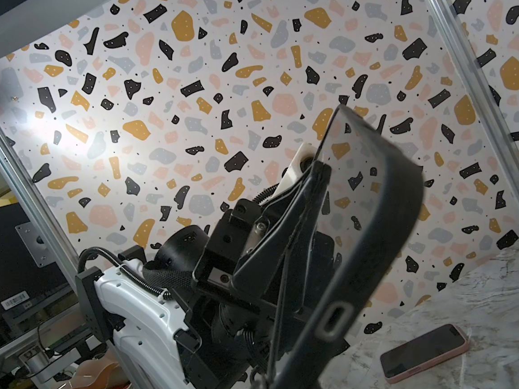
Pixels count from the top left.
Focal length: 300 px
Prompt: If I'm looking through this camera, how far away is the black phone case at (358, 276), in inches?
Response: 2.5 in

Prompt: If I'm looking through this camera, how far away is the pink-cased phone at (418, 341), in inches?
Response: 22.1 in

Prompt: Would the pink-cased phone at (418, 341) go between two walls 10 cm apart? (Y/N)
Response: Y

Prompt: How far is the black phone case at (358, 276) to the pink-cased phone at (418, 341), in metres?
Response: 0.583 m

